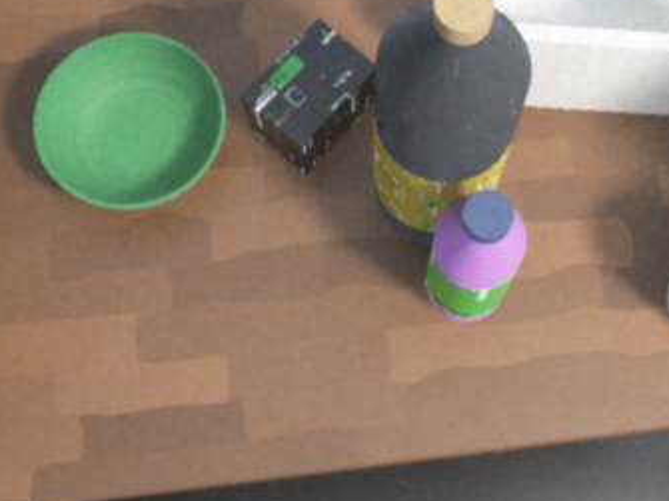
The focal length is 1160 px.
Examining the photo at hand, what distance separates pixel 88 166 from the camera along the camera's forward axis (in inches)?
34.17

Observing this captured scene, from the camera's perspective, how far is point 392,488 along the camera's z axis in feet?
4.888

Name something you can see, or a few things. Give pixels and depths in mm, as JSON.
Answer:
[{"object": "bowl", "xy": [130, 120], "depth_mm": 881}, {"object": "box", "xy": [310, 96], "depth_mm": 818}, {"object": "bottle", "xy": [446, 104], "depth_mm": 611}]

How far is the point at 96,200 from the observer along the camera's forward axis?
0.827m

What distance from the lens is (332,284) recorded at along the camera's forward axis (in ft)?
2.789

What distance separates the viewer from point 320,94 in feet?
2.685

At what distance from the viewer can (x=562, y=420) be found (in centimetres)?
82.1

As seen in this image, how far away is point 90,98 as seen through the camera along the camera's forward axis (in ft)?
2.882

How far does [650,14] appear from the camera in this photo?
2.923ft
